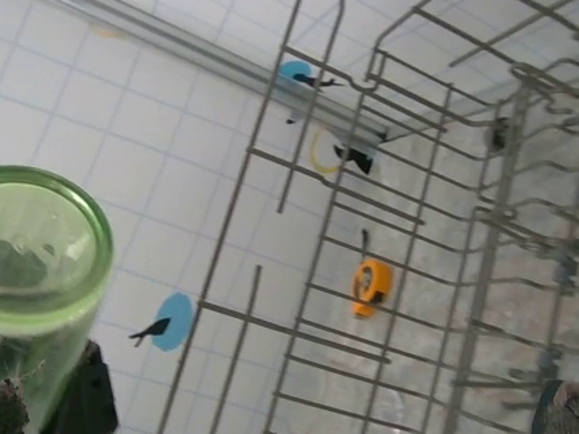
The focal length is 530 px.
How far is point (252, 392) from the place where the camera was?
783 millimetres

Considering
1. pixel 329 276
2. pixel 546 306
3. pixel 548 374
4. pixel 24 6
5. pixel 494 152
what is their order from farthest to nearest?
pixel 329 276 → pixel 24 6 → pixel 494 152 → pixel 546 306 → pixel 548 374

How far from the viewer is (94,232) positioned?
0.182m

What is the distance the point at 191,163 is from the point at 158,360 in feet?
0.933

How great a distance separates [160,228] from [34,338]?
1.931 feet

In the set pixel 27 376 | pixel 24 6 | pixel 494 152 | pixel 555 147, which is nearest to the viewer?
pixel 27 376

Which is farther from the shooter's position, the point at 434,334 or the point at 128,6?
the point at 128,6

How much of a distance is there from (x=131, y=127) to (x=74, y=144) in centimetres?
8.0

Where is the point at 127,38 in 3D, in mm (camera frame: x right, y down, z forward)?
(-228, -251, 729)

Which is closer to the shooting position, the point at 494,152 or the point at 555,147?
the point at 555,147

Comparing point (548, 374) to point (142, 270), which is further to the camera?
point (142, 270)

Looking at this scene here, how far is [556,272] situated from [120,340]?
565 millimetres

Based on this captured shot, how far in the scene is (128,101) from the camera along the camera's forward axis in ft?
2.392

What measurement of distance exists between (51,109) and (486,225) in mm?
562

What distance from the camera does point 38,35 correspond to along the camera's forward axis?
690 mm

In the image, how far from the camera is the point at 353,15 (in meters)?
0.564

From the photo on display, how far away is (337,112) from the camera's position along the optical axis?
0.807 m

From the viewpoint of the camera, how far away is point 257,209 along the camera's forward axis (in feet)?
2.594

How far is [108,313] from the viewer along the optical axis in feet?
2.350

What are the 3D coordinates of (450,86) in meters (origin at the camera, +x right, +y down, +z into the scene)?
(0.142, -0.116, 0.474)

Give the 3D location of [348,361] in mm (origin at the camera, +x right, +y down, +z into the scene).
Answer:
(71, 176, 644)

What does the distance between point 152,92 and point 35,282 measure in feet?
2.017

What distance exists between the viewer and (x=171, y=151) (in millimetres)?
748
